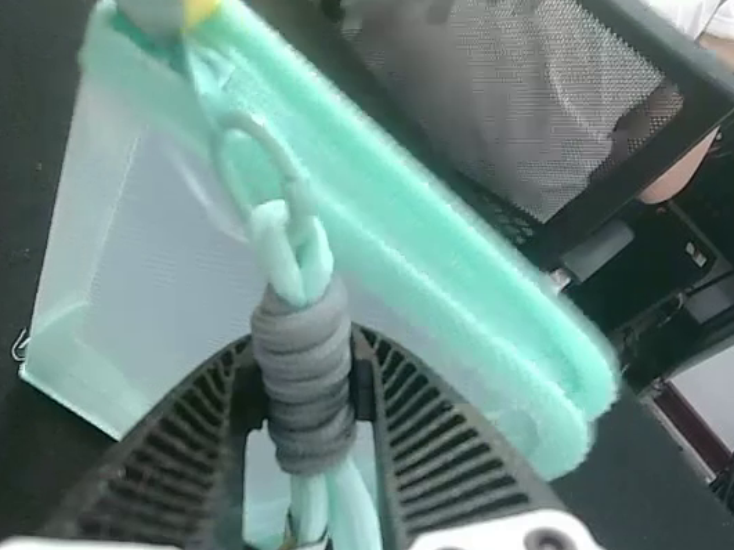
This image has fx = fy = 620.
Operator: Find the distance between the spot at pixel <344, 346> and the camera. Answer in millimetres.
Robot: 118 millimetres.
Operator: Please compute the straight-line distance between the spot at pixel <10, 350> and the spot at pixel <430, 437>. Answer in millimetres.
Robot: 224 millimetres.
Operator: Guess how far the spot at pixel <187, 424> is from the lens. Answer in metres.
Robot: 0.103 metres.
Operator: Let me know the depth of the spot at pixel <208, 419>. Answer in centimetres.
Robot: 10.6 centimetres.
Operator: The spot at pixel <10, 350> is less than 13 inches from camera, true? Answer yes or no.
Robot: Yes.
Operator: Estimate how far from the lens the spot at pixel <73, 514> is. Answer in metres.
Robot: 0.082 metres.
